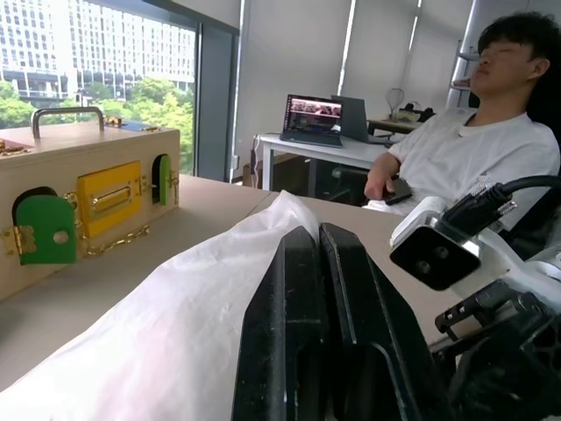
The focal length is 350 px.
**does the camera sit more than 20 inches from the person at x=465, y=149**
Yes

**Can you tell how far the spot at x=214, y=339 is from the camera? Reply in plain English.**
I'd estimate 3.1 inches.

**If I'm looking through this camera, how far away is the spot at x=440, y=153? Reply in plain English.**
Roughly 36.3 inches.

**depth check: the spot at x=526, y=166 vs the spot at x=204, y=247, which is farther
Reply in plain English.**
The spot at x=526, y=166 is the more distant one.

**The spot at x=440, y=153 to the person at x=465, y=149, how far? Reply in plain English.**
About 2.4 inches.

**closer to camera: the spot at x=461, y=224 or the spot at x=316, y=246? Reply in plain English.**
Should be the spot at x=316, y=246.

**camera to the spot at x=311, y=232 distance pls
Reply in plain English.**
About 3.7 inches from the camera.

